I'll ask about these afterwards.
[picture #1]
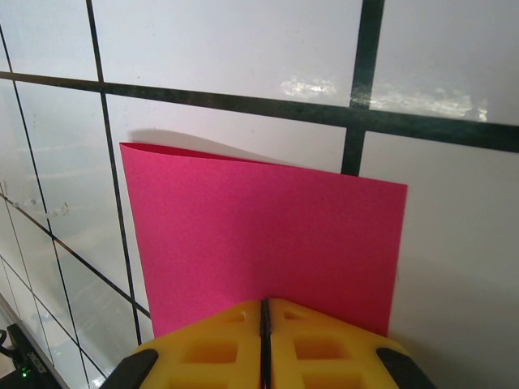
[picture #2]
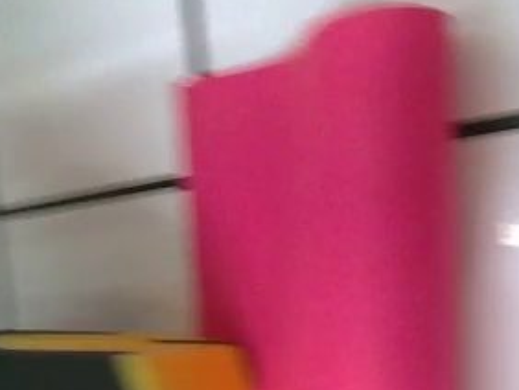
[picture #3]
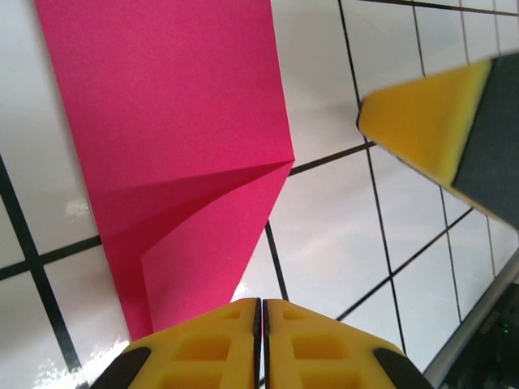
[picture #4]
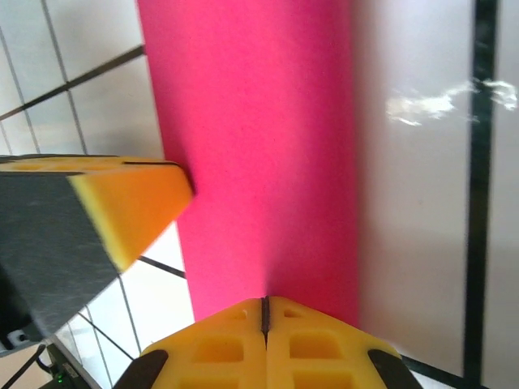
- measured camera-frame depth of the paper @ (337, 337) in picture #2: 163 mm
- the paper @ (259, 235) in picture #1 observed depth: 85 mm
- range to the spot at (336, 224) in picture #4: 82 mm
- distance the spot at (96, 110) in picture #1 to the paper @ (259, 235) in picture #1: 89 mm
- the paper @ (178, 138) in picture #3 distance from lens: 141 mm
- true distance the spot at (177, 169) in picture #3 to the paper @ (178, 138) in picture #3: 14 mm
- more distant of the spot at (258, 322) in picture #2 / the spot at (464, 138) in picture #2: the spot at (258, 322) in picture #2
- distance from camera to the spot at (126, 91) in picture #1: 109 mm
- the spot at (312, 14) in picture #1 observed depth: 61 mm
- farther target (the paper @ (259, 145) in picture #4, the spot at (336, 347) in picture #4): the paper @ (259, 145) in picture #4
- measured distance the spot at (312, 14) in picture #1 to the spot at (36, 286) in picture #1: 337 mm
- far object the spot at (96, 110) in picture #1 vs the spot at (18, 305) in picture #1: the spot at (18, 305) in picture #1
